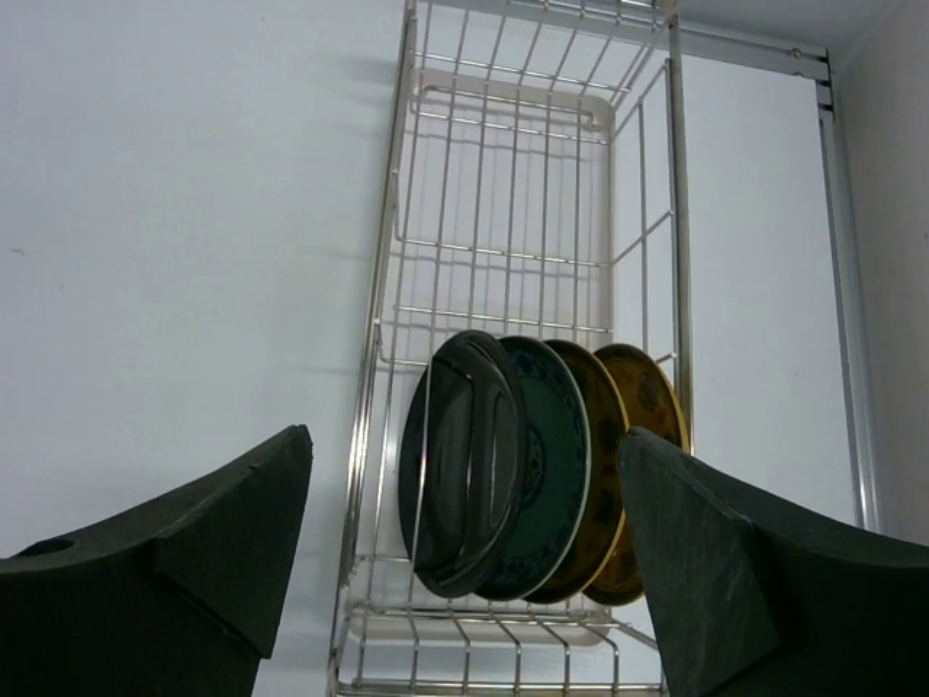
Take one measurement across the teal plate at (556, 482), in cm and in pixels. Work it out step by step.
Physical size ≈ 12.7 cm
Edges: (528, 593), (551, 349)
Apparent size = √((551 - 528)² + (593 - 349)²) = 245 px
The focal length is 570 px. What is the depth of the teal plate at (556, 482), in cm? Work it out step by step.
Distance from the camera = focal length × physical size / apparent size = 570 × 12.7 / 245 = 29.5 cm
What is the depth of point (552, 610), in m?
0.386
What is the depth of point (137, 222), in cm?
42.1
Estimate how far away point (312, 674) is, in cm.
37.1
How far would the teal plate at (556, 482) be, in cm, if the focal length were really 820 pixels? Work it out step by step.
Distance from the camera = focal length × physical size / apparent size = 820 × 12.7 / 245 = 42.5 cm
